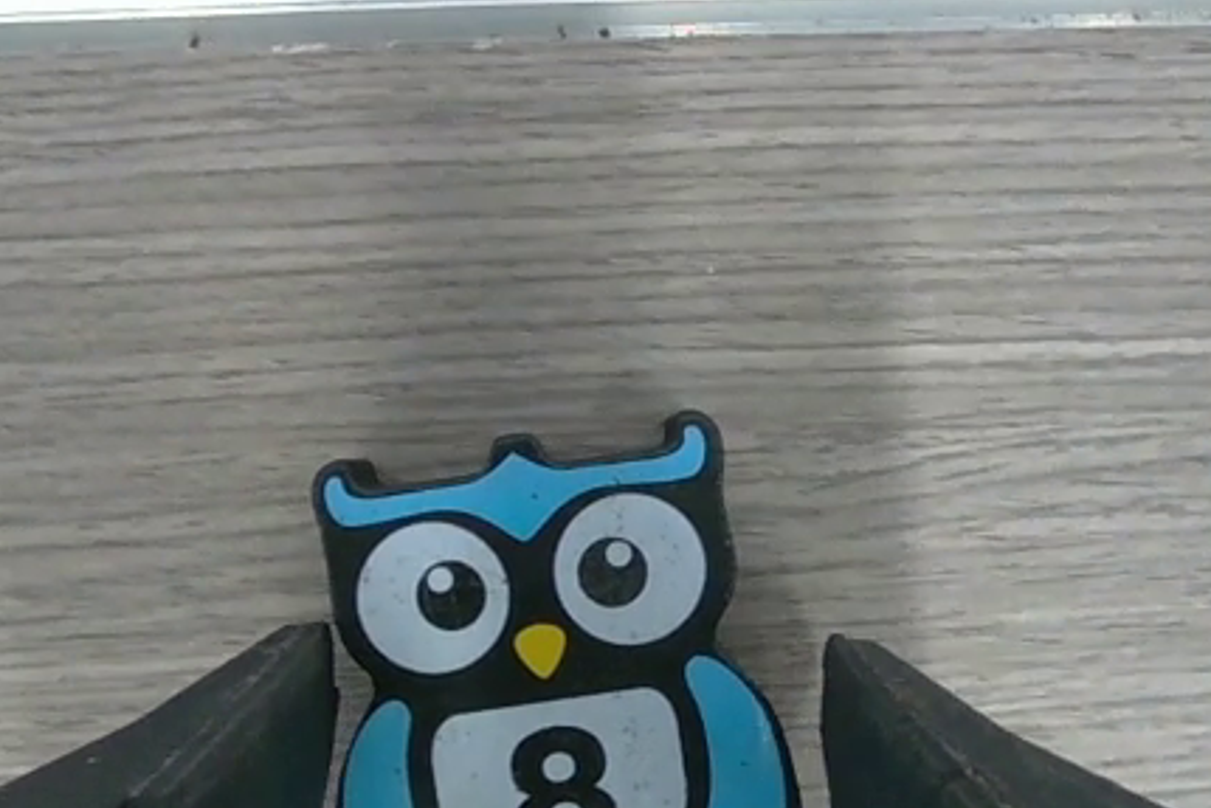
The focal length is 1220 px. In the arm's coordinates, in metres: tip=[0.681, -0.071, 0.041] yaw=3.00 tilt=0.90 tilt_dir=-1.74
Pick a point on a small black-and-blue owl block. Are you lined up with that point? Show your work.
Small black-and-blue owl block: pixel (564, 761)
Spot straight below the gripper: (573, 660)
Error right in the picture ≈ 0.000 m
Error up in the picture ≈ -0.011 m
Picture right, in the arm's axes = (cos(yaw), sin(yaw)) = (cos(3.00), sin(3.00)) = (-0.990, 0.141)
Picture up, in the arm's axes = (-sin(yaw), cos(yaw)) = (-0.141, -0.990)
Move = error right × picture right + error up × picture up = 0.000 × (-0.990, 0.141) + (-0.011) × (-0.141, -0.990) = (0.002, 0.011) m
New position = tip + move = (0.681, -0.071) + (0.002, 0.011) = (0.683, -0.060) m
Distance to move = √(0.002² + 0.011²) = 0.011 m
Lined up (within 0.02 m)? 0.011 < 0.02, so yes
